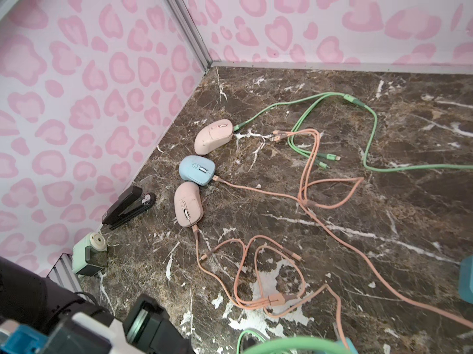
The estimated width of the blue mouse is 57 mm.
The camera sees the blue mouse at a depth of 500 mm.
